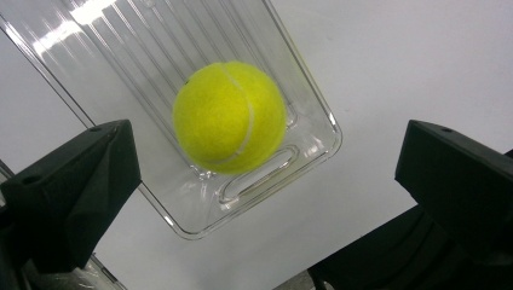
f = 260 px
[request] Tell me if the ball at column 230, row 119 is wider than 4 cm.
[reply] Yes.
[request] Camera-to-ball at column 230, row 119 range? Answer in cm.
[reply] The ball at column 230, row 119 sits about 12.9 cm away.
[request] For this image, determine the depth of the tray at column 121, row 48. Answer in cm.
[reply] It's roughly 17.6 cm from the lens.
